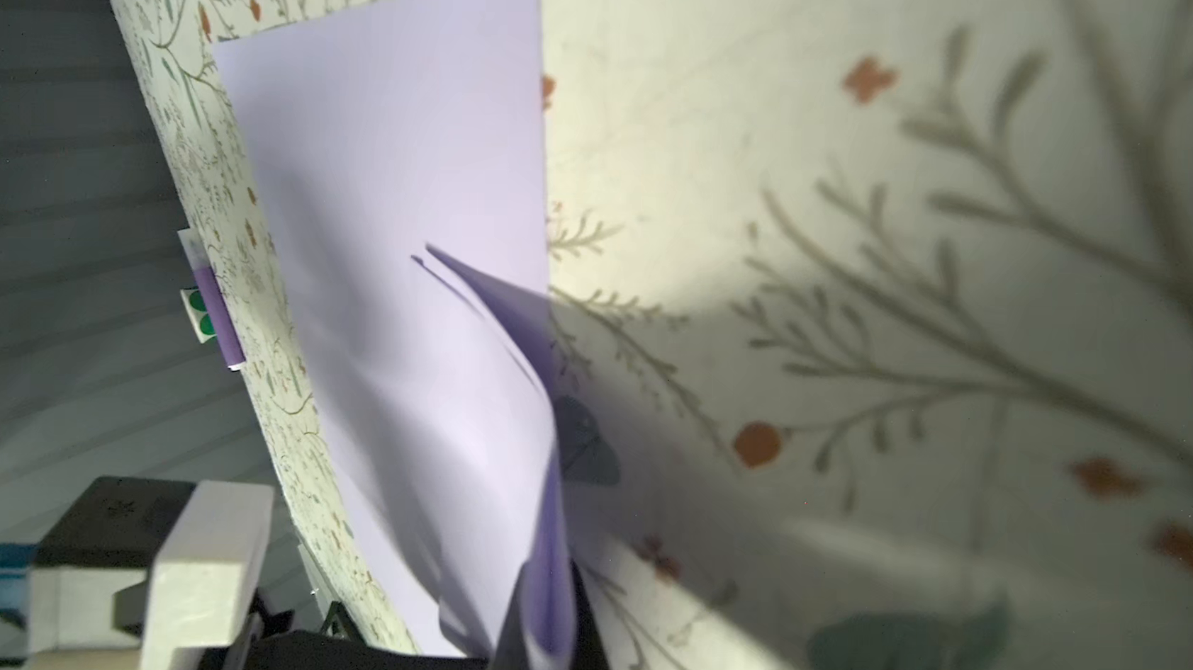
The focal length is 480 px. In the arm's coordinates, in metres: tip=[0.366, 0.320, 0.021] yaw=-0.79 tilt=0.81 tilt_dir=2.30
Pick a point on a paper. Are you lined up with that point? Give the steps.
Paper: at (388, 97)
Spot straight below the gripper: (603, 546)
Gap right in the picture ≈ -0.068 m
Gap up in the picture ≈ 0.083 m
Picture right, in the arm's axes = (cos(yaw), sin(yaw)) = (cos(-0.79), sin(-0.79)) = (0.704, -0.710)
Picture up, in the arm's axes = (-sin(yaw), cos(yaw)) = (0.710, 0.704)
Move = gap right · picture right + gap up · picture up = -0.068 · (0.704, -0.710) + 0.083 · (0.710, 0.704) = (0.011, 0.107) m
Goal = tip + move = (0.366, 0.320) + (0.011, 0.107) = (0.377, 0.427) m
Length of the move = √(0.011² + 0.107²) = 0.108 m
Lined up (within 0.02 m)? 0.108 ≥ 0.02, so no
